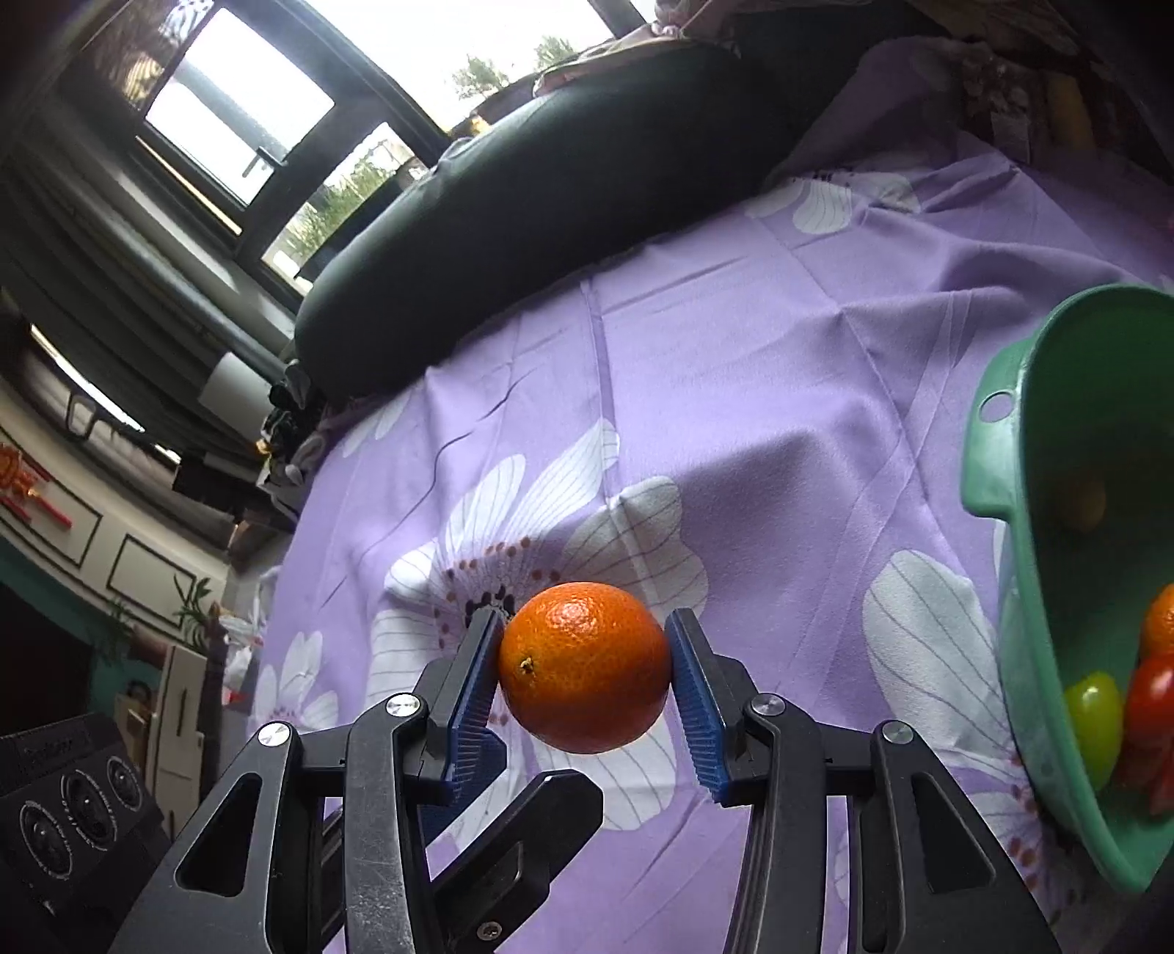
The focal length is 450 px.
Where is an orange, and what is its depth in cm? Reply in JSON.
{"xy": [585, 664], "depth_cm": 9.4}
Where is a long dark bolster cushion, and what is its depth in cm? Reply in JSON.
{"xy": [637, 150], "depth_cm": 36.7}
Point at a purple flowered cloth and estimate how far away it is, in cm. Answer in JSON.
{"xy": [727, 425], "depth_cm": 21.3}
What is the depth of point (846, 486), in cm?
15.2
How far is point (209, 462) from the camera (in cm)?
100.8
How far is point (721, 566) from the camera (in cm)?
18.8
